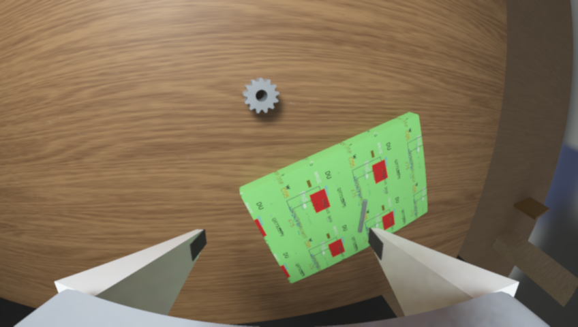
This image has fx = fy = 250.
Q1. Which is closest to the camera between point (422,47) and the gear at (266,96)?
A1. The gear at (266,96)

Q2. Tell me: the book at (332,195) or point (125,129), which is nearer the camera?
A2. Point (125,129)

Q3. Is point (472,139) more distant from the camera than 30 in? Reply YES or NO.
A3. NO

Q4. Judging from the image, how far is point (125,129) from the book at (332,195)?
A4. 8.9 in

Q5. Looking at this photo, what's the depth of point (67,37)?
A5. 6.2 in

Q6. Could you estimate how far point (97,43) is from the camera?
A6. 6.7 in

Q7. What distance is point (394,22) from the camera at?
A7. 9.1 in

